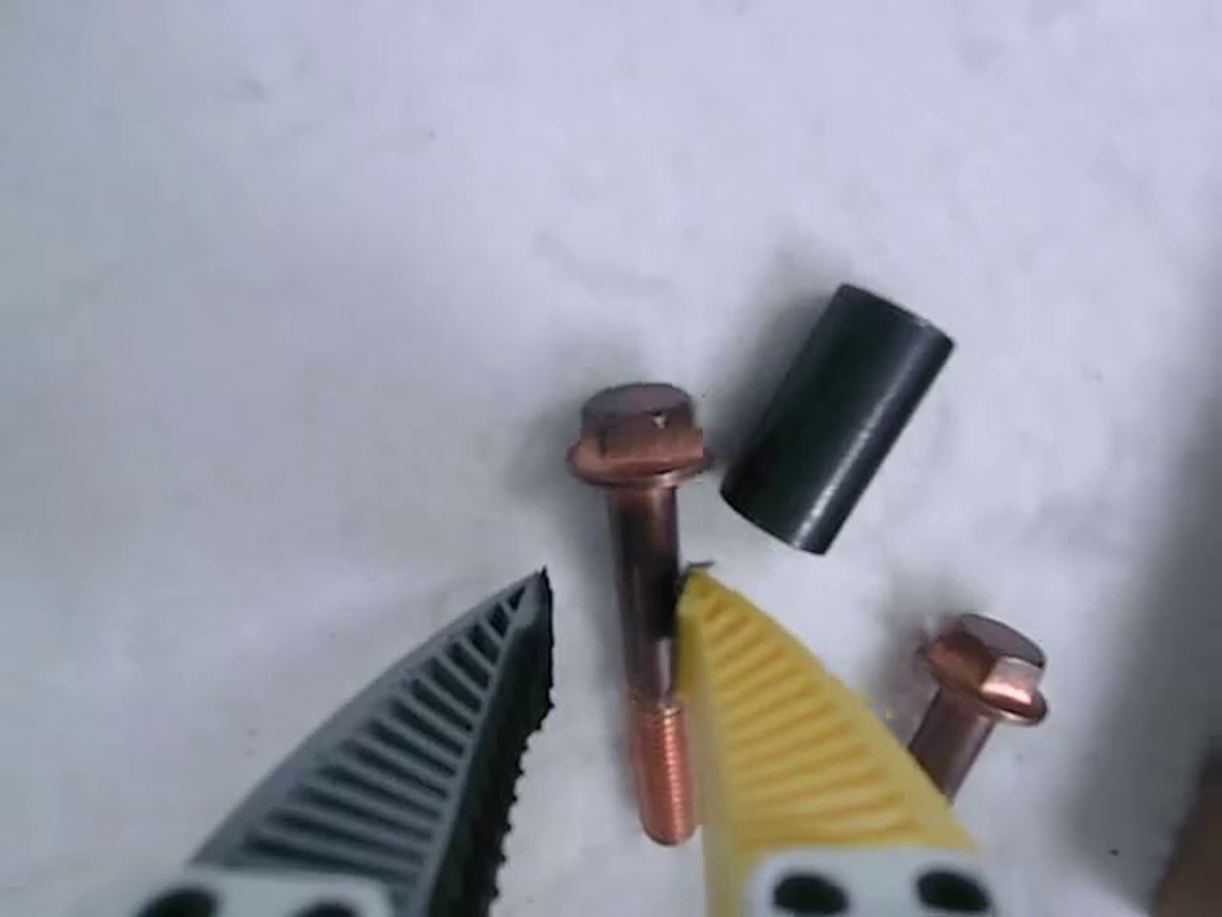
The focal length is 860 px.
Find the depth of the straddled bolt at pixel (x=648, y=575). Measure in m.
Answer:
About 0.137 meters.
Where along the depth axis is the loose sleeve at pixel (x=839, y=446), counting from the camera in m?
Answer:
About 0.132 meters.
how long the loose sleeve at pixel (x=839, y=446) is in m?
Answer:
About 0.039 meters.
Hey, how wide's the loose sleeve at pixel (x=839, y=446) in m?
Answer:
About 0.020 meters.
